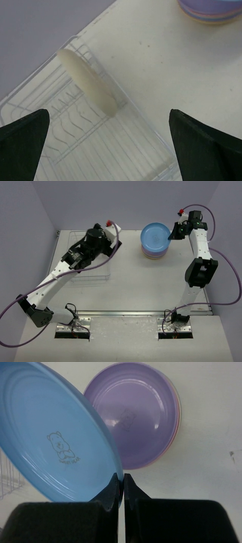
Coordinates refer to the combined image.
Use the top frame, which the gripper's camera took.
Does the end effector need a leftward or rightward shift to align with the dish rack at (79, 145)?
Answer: left
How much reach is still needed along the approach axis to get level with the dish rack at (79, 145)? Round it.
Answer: approximately 15 cm
